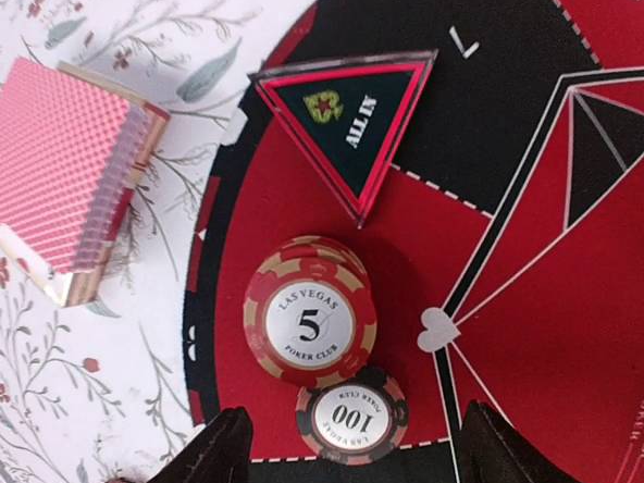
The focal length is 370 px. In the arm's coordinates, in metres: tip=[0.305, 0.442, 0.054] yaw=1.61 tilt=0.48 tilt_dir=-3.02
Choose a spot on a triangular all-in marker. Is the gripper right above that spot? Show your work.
Triangular all-in marker: pixel (344, 110)
Where the gripper would land: (357, 394)
Error right in the picture ≈ -0.003 m
Error up in the picture ≈ 0.097 m
Picture right, in the arm's axes = (cos(yaw), sin(yaw)) = (cos(1.61), sin(1.61)) = (-0.039, 0.999)
Picture up, in the arm's axes = (-sin(yaw), cos(yaw)) = (-0.999, -0.039)
Move = error right * picture right + error up * picture up = -0.003 * (-0.039, 0.999) + 0.097 * (-0.999, -0.039) = (-0.097, -0.007) m
Target = tip + move = (0.305, 0.442) + (-0.097, -0.007) = (0.208, 0.435) m
Length of the move = sqrt((-0.097)^2 + (-0.007)^2) = 0.097 m
Lined up (within 0.02 m)? 0.097 >= 0.02, so no
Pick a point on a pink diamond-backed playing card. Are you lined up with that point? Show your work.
Pink diamond-backed playing card: pixel (71, 135)
Where the gripper would land: (357, 394)
Error right in the picture ≈ -0.096 m
Error up in the picture ≈ 0.089 m
Picture right, in the arm's axes = (cos(yaw), sin(yaw)) = (cos(1.61), sin(1.61)) = (-0.039, 0.999)
Picture up, in the arm's axes = (-sin(yaw), cos(yaw)) = (-0.999, -0.039)
Move = error right * picture right + error up * picture up = -0.096 * (-0.039, 0.999) + 0.089 * (-0.999, -0.039) = (-0.085, -0.099) m
Target = tip + move = (0.305, 0.442) + (-0.085, -0.099) = (0.220, 0.343) m
Length of the move = sqrt((-0.085)^2 + (-0.099)^2) = 0.130 m
Lined up (within 0.02 m)? 0.130 >= 0.02, so no
